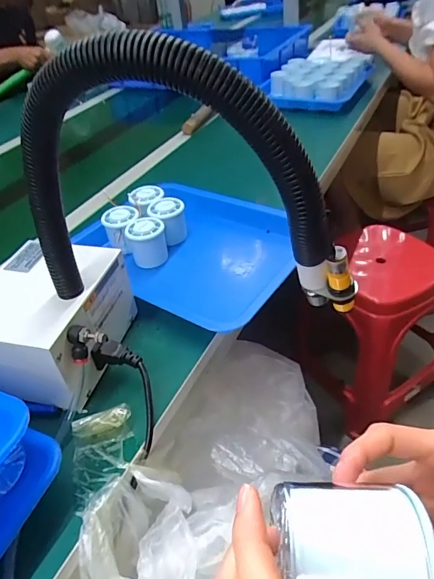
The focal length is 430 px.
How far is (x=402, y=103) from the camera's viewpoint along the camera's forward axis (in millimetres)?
1367

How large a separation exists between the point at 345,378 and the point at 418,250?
1.225 ft

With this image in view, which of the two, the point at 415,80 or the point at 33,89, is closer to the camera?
the point at 33,89

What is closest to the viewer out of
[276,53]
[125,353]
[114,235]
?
[125,353]

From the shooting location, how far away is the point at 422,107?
132.6 cm

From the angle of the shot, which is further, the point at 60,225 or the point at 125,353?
the point at 125,353

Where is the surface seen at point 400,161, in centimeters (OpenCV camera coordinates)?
(51.4, -35.9, 120.5)

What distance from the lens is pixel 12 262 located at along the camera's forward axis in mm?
491

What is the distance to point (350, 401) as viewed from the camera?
1.124 metres

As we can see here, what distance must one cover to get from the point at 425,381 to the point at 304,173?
3.455ft

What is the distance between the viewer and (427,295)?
0.972 meters

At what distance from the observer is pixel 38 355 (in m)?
0.397

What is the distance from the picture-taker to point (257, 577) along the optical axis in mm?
141

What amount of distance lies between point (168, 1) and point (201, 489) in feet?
5.654

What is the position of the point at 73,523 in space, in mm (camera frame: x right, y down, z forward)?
(-123, 202, 369)

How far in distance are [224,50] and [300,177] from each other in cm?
134.4

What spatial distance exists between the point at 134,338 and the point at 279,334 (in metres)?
0.620

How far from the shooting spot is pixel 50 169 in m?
0.353

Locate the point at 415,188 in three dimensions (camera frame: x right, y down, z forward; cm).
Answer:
(57.2, -29.1, 123.8)

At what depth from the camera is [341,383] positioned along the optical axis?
3.728 ft

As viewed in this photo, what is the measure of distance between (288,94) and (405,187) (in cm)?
44.4

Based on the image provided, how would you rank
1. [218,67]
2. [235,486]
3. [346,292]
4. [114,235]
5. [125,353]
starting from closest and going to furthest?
[218,67] → [346,292] → [125,353] → [235,486] → [114,235]

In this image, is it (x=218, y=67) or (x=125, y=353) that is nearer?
(x=218, y=67)
